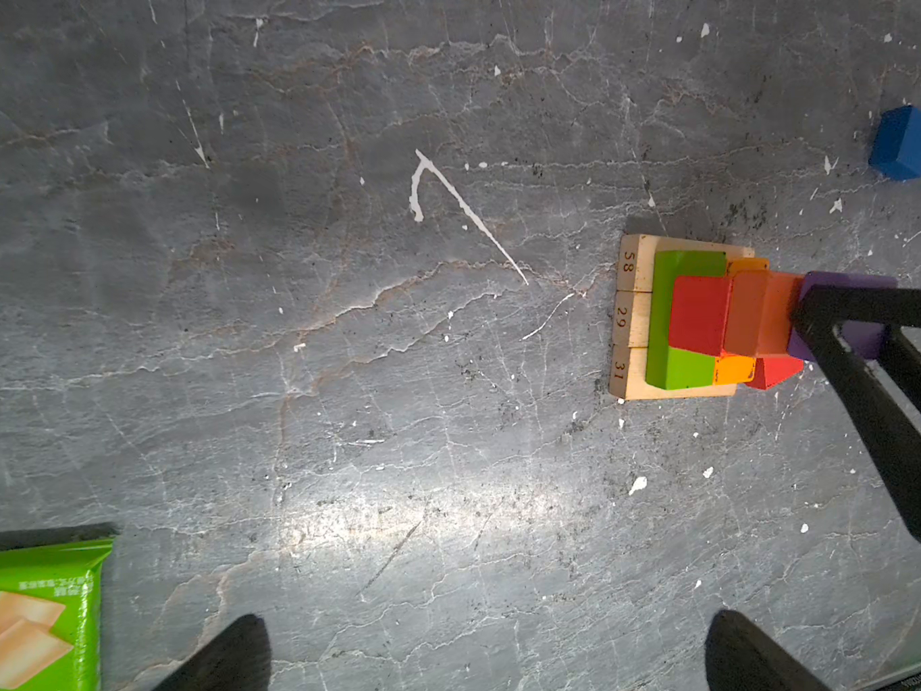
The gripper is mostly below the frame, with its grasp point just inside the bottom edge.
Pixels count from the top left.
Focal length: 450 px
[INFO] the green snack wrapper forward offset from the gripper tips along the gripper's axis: 1.5in
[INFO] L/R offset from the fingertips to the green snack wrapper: left 6.3in
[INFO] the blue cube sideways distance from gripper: right 9.6in
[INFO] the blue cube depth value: 10.4in
